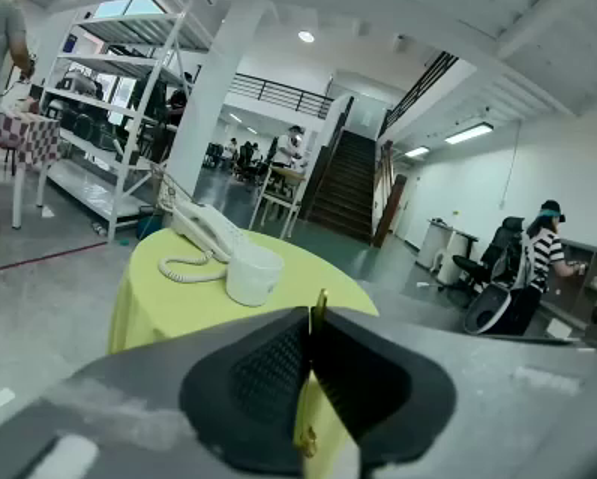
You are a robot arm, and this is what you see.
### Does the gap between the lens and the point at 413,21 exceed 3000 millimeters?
no

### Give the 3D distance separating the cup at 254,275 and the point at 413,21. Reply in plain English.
A straight line from the cup at 254,275 to the point at 413,21 would be 232.4 centimeters long.

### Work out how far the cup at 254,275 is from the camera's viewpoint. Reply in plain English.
From the viewpoint of this photo, the cup at 254,275 is 38.1 centimeters away.

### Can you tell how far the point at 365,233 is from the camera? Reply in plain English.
The distance between the lens and the point at 365,233 is 358.3 centimeters.

